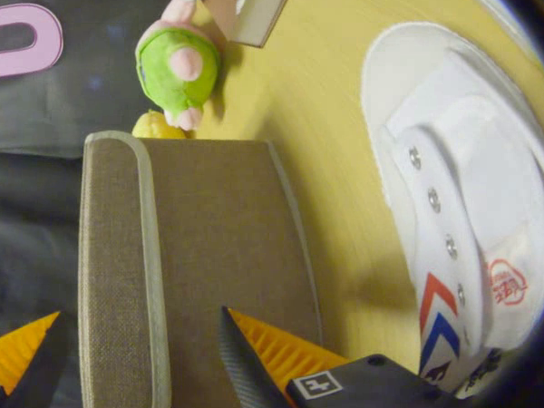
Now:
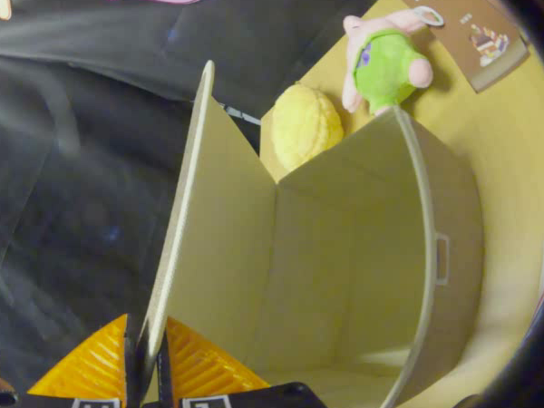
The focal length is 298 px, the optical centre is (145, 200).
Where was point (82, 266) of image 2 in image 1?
hidden
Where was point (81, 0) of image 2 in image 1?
out of view
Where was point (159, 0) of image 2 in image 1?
[25, 72]
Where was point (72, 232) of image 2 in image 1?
[21, 299]
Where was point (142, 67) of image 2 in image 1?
[38, 137]
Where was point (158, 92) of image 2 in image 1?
[62, 155]
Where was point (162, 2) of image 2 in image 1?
[28, 73]
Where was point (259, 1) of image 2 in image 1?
[100, 47]
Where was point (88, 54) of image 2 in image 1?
out of view
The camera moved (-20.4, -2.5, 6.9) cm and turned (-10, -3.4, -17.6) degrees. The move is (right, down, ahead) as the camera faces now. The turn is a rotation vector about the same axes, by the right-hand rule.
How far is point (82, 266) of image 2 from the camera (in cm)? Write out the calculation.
In image 1: hidden, so can't triangulate
Depth by eye ≈ 82.1 cm
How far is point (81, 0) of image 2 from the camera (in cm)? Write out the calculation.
In image 1: out of view, so can't triangulate
Depth by eye ≈ 68.7 cm
